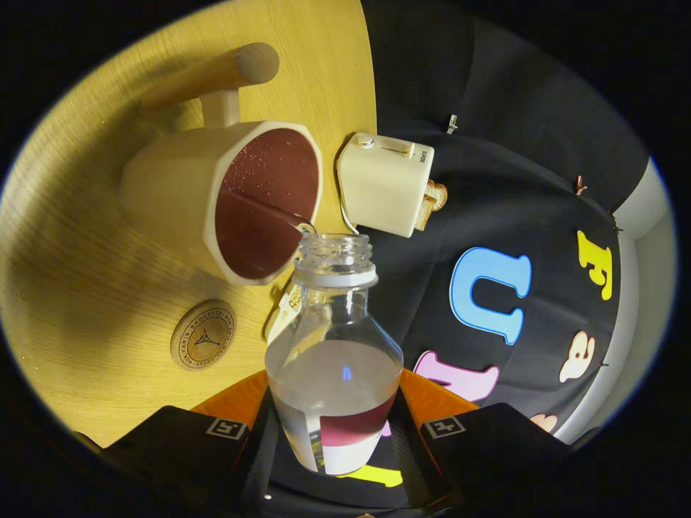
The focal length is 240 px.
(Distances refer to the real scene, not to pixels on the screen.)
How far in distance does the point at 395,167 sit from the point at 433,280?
0.416 metres

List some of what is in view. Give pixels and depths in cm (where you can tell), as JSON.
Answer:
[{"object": "round coaster", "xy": [202, 334], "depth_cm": 18.3}, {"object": "cream cup", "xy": [181, 194]}, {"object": "clear bottle", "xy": [335, 346]}, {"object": "wooden table", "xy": [88, 288]}, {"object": "wooden handle", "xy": [217, 71]}, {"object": "cream toaster", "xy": [381, 183], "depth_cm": 37.2}]

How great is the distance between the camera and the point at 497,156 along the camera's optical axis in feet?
2.646

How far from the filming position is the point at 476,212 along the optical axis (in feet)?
2.349

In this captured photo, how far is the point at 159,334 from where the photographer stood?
0.137 metres

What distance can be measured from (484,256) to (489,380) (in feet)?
1.454

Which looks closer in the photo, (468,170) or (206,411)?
(206,411)

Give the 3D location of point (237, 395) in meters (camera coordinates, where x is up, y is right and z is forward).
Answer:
(-0.076, -0.053, 0.088)

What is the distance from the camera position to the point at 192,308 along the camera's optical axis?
174mm

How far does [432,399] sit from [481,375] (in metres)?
0.639

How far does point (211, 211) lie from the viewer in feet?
0.198

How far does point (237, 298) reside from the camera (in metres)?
0.238

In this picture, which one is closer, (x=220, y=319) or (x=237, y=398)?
(x=237, y=398)

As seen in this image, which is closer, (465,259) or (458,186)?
(465,259)

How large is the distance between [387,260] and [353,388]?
614 mm

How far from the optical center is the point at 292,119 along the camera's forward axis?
0.797ft

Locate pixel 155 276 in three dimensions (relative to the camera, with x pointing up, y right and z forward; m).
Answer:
(-0.013, -0.140, 0.132)

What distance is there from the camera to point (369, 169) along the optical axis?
36.1 centimetres
